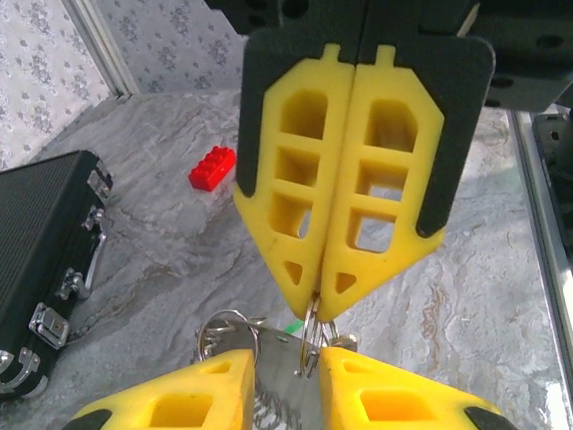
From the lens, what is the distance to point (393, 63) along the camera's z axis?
0.263 feet

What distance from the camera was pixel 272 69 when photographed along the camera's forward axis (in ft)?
0.29

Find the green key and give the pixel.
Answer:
[295, 328]

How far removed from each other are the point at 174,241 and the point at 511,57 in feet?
1.26

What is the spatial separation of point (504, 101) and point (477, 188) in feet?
1.02

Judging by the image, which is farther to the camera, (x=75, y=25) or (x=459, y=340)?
(x=75, y=25)

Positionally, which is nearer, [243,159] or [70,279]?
[243,159]

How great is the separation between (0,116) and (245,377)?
2.381 feet

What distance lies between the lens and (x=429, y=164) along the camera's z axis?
8.2 centimetres

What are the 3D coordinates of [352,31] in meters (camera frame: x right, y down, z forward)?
(0.014, -0.038, 0.082)

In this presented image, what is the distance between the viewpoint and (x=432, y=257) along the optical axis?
0.35m

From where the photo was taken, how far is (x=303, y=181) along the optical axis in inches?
4.24

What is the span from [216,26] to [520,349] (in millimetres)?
678

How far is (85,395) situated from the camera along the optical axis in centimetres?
32.1

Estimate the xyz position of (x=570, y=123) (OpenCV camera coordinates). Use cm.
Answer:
(25.6, -8.2, 35.5)

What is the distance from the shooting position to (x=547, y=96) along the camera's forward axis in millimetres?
112

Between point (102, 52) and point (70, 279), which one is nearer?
point (70, 279)

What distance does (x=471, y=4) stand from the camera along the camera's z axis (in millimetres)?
75
